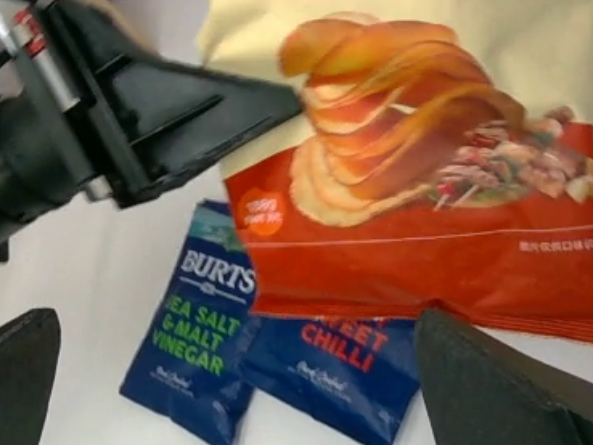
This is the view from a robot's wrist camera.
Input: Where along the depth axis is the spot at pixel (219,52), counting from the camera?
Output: 30.6cm
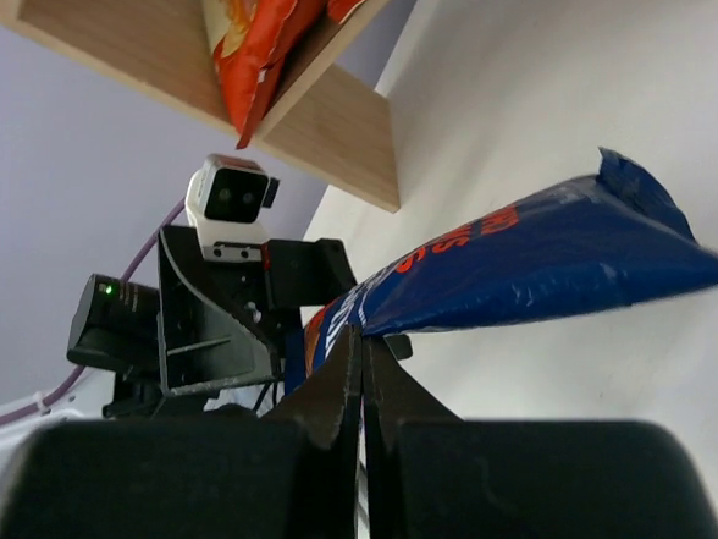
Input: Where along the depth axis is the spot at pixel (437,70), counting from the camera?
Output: 63.0cm
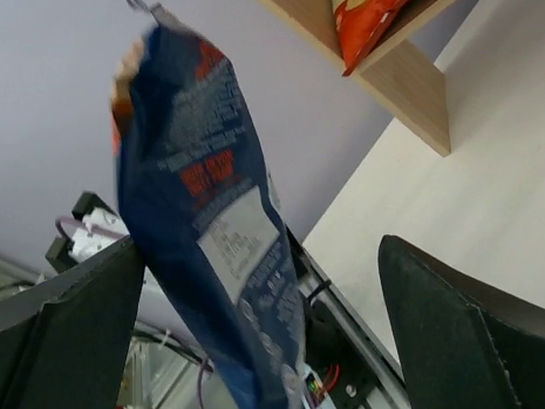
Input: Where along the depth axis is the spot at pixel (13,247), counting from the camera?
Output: 81.4cm
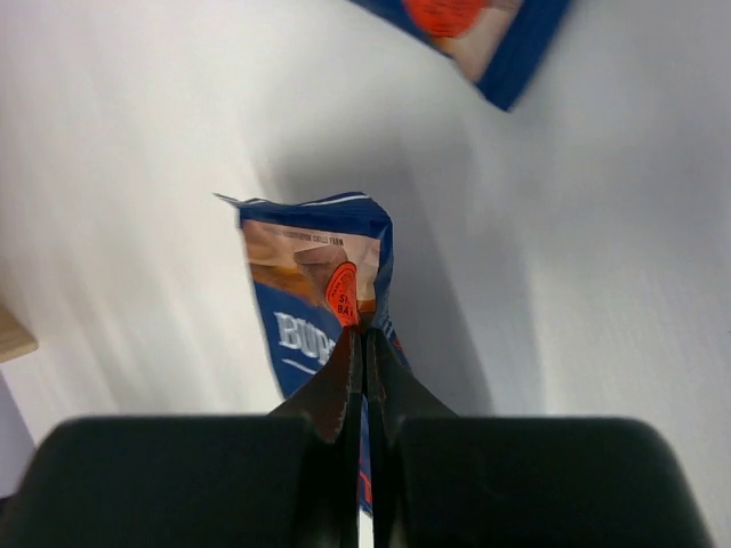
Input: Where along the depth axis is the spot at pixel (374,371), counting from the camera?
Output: 10.2cm
